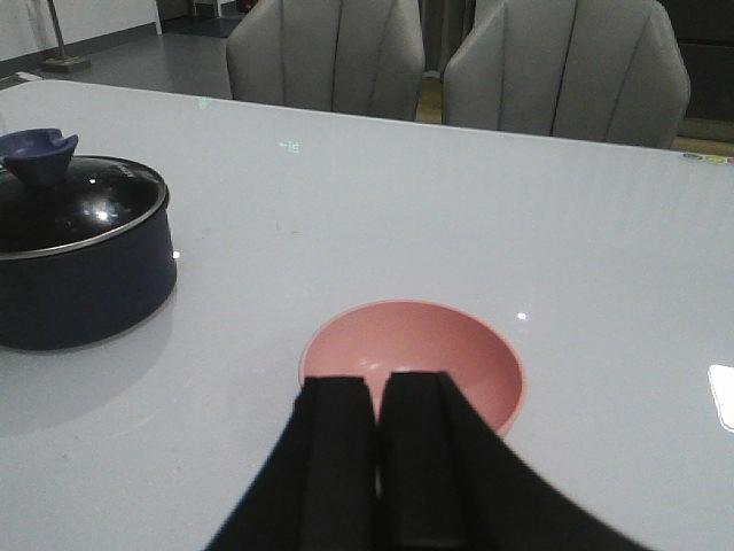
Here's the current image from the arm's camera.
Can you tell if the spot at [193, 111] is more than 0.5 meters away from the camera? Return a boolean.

true

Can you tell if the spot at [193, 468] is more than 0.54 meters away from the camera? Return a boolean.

false

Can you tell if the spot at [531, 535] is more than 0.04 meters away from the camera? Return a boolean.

true

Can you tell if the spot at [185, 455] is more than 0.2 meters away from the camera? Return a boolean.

true

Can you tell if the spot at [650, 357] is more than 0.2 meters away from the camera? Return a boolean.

true

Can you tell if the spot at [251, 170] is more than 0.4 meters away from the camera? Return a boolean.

true

